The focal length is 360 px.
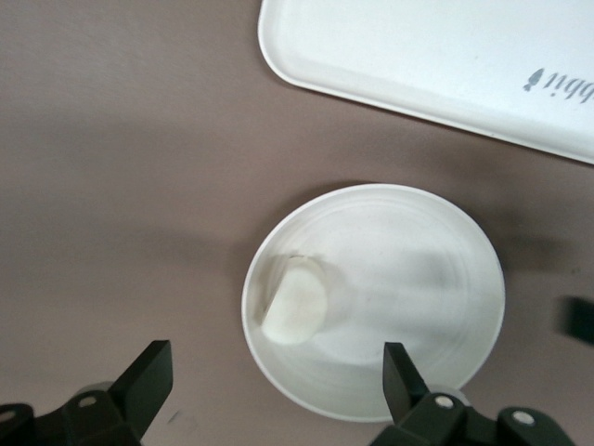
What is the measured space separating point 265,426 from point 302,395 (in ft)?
0.209

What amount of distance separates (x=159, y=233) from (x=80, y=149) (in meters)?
0.084

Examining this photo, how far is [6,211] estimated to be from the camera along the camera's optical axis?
28.0 centimetres

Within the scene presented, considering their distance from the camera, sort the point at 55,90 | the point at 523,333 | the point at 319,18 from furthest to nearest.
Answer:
the point at 523,333, the point at 55,90, the point at 319,18

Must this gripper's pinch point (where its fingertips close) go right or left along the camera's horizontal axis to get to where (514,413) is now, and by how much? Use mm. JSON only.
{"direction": "right", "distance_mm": 71}

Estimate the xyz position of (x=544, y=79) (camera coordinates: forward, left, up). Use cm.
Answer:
(24.2, -16.6, 10.0)

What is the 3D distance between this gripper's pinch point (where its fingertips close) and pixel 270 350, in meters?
0.126

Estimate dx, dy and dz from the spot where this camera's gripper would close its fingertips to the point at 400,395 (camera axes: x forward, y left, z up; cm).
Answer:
(-4.1, -4.5, 0.4)

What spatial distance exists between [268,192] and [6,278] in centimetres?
23.1

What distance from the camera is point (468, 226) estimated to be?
25.5 cm

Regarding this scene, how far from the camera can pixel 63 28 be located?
24.6 cm

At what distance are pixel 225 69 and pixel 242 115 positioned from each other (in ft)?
0.108

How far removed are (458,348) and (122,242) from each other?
0.281 m

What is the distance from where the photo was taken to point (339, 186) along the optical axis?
26.9 cm

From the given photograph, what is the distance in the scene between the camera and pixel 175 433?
0.331m

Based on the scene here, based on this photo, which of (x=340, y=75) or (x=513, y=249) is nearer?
(x=340, y=75)

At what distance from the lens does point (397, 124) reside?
0.841 feet

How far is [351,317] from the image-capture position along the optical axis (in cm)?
29.1

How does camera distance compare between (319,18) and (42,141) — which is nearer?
(319,18)

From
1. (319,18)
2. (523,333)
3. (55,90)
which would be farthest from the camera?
(523,333)

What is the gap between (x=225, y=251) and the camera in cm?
28.4

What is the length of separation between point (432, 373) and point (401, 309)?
0.197 ft

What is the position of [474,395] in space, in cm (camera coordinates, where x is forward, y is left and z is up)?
(31.1, -15.3, -14.7)

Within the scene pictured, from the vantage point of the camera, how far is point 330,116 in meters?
0.256

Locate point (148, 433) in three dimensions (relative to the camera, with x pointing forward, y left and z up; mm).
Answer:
(331, 140, -192)

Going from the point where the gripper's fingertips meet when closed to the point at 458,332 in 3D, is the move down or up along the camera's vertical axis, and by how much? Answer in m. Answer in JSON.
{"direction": "down", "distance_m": 0.021}
